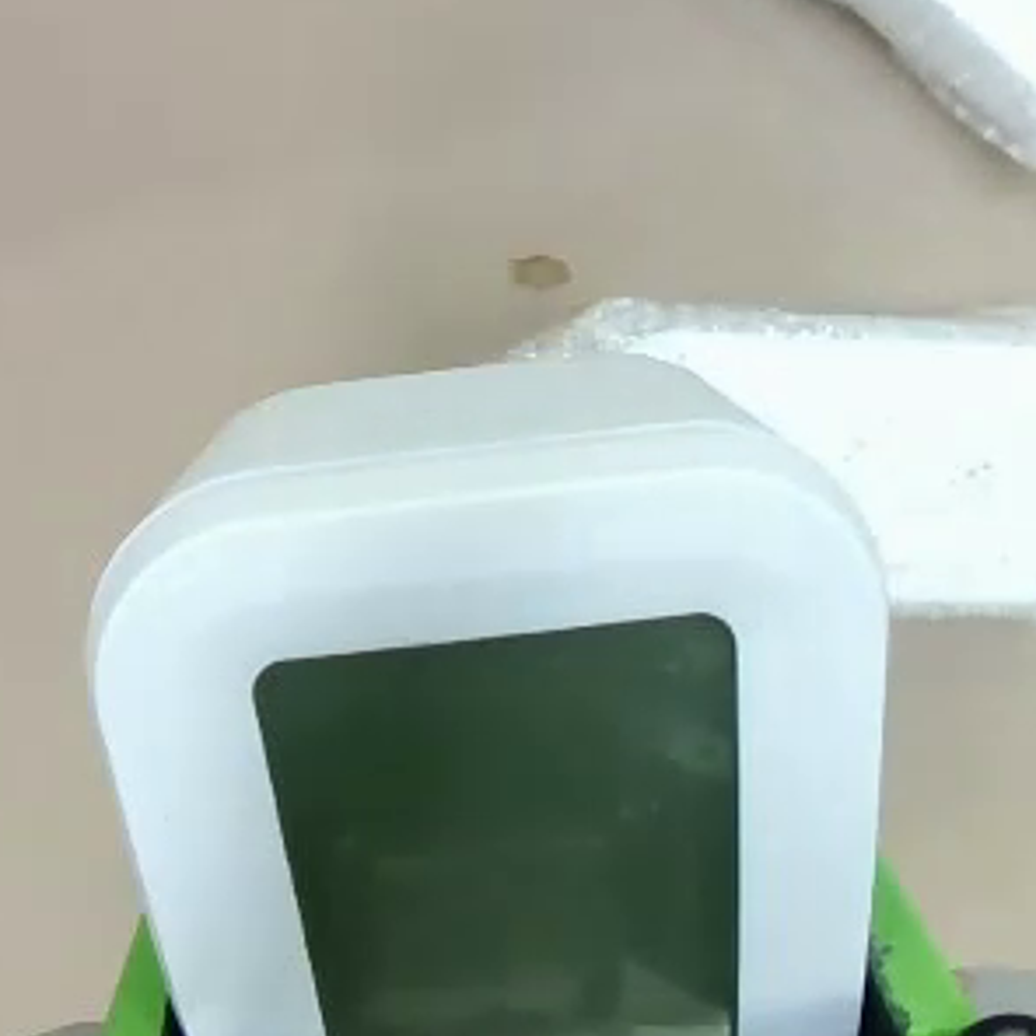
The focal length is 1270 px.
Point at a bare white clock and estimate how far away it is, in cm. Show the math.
Location: (505, 803)
Edges: (134, 857), (872, 829)
Apparent size = √((872 − 134)² + (857 − 829)²) = 739 px
Actual size ≈ 6.6 cm
Depth = focal length × actual size / apparent size = 1270 × 6.6 / 739 = 11.3 cm
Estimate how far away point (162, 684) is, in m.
0.100
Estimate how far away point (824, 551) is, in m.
0.099
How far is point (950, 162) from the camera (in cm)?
35.0
